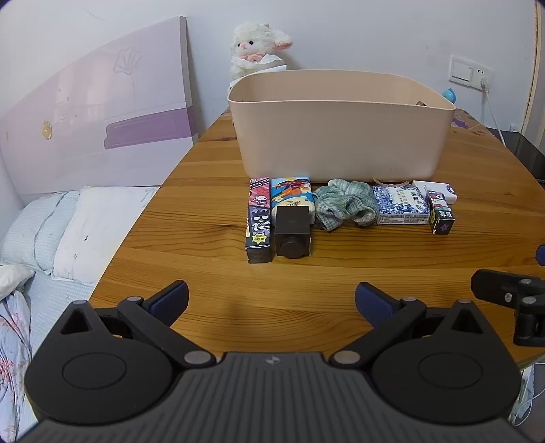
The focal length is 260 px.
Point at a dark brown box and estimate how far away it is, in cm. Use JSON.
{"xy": [292, 235], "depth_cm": 23.1}
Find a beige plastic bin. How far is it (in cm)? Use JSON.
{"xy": [337, 136], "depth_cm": 26.9}
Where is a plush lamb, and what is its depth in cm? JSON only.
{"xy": [254, 48], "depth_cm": 52.3}
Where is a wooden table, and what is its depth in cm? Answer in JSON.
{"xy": [341, 273], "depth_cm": 23.2}
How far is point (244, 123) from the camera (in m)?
0.272
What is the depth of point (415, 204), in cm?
25.8
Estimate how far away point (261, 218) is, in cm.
25.9
